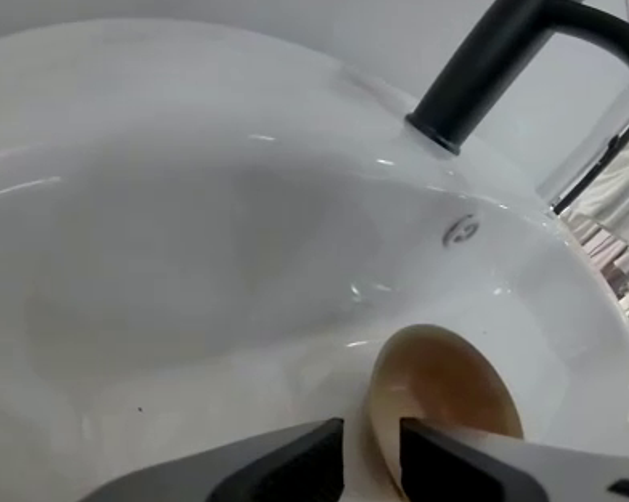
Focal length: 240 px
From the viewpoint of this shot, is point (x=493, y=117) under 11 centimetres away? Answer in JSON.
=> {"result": false}
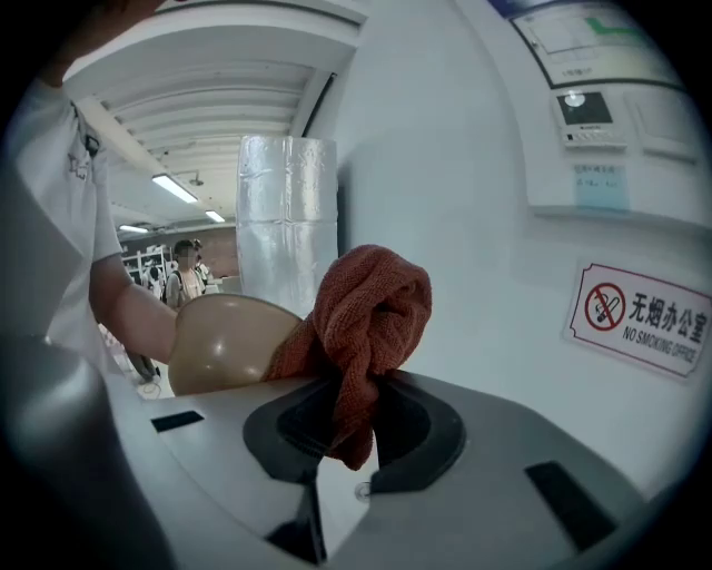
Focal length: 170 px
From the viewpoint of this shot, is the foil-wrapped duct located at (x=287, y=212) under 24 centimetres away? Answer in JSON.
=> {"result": false}
